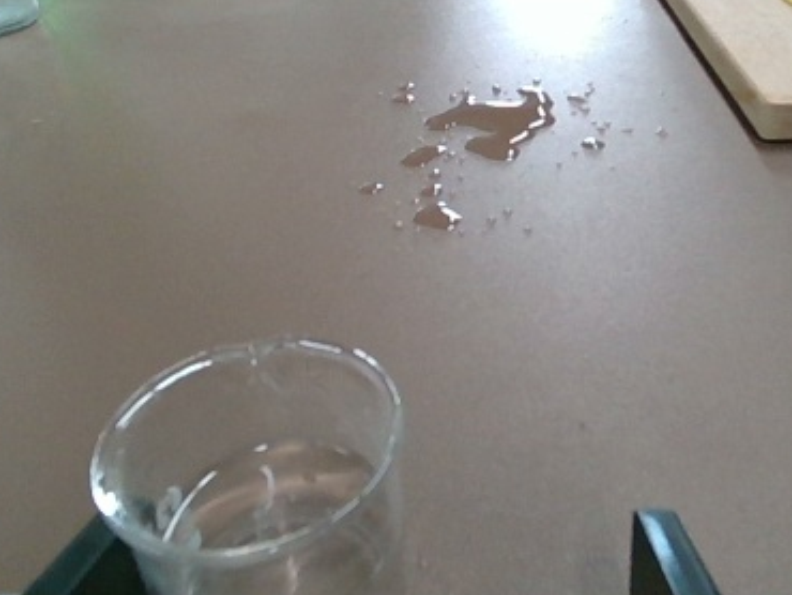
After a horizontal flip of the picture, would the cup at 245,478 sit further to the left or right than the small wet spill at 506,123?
right
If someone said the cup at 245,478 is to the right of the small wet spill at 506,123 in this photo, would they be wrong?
yes
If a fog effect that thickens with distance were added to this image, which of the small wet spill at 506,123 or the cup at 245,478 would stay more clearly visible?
the cup
